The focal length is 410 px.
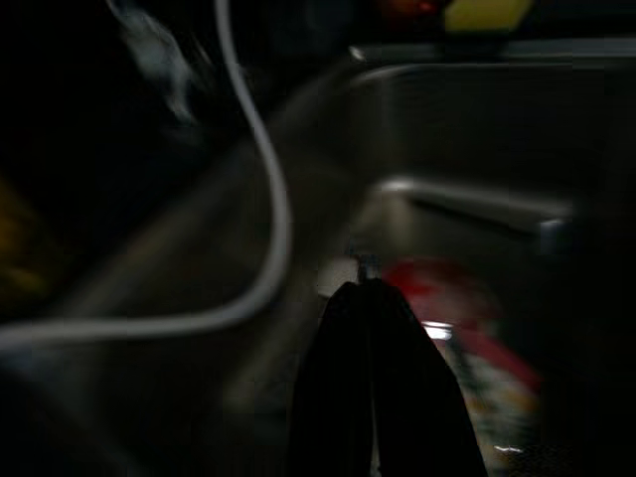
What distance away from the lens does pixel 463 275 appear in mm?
422

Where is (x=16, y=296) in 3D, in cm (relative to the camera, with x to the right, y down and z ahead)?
(-22.0, 4.0, 28.7)

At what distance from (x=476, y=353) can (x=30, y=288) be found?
1.240 feet

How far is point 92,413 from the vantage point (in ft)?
0.83

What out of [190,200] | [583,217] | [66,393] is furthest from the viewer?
[583,217]

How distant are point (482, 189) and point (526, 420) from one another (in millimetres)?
299

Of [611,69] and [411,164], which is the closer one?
[611,69]

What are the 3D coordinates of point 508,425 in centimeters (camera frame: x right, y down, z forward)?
(15.6, 15.4, 33.2)

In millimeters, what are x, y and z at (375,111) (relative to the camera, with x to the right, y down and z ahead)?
(69, -165, 515)

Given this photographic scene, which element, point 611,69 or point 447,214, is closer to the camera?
point 611,69

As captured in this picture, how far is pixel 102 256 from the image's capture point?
1.029 feet

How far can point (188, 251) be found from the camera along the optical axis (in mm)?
343

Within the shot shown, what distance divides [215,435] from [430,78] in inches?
17.71

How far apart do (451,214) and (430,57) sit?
0.658 feet

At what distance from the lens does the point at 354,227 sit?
0.54 metres

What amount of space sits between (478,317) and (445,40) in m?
0.32

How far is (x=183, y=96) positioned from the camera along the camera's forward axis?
0.34m

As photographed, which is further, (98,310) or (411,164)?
(411,164)

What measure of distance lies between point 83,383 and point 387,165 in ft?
1.44

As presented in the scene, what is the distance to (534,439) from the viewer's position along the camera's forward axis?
31.7 centimetres

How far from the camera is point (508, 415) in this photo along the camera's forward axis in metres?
0.34

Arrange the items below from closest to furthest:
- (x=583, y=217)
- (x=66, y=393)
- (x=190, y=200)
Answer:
1. (x=66, y=393)
2. (x=190, y=200)
3. (x=583, y=217)

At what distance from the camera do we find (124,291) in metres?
0.30
